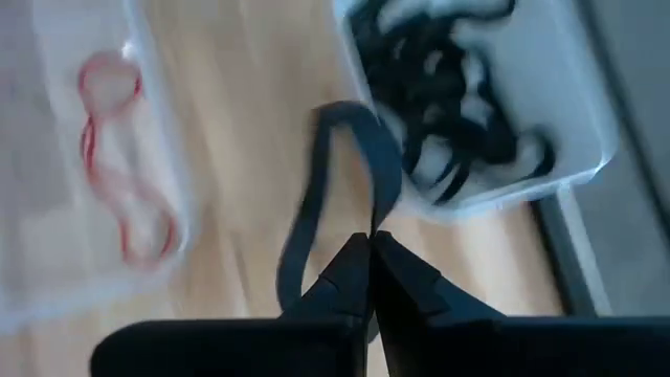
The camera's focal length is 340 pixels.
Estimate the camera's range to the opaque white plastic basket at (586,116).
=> I'd say 214 mm.
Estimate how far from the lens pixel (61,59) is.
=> 223 mm or so.
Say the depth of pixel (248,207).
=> Pixel (248,207) sits about 235 mm away.
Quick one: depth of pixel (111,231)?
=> It's about 215 mm away.
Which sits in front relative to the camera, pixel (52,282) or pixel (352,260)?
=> Pixel (352,260), it seems.
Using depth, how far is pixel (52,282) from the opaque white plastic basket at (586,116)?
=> 348 mm or so.
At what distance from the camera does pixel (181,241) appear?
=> I'd estimate 223 mm.
